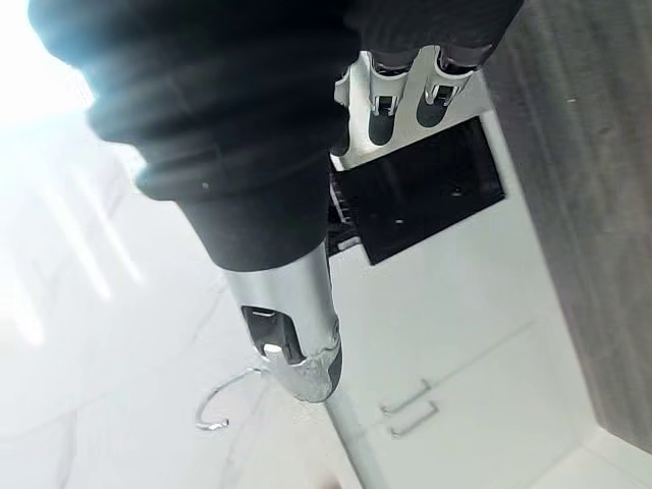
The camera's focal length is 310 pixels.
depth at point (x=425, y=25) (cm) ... 7.5
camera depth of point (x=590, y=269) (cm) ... 75.8
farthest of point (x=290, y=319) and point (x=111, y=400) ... point (x=111, y=400)
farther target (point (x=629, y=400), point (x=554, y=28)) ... point (x=629, y=400)
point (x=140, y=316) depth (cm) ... 72.2
